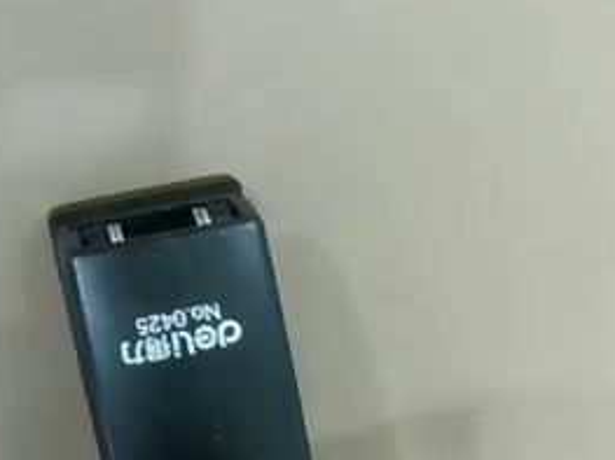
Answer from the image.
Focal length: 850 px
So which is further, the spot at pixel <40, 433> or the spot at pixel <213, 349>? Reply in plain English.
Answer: The spot at pixel <40, 433>, I'd say.
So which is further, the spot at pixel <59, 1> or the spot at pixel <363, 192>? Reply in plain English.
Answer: The spot at pixel <363, 192>, I'd say.
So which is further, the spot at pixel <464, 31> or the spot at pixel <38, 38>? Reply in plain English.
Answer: The spot at pixel <464, 31>, I'd say.
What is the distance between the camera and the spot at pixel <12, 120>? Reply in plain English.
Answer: It's roughly 0.134 metres from the lens.
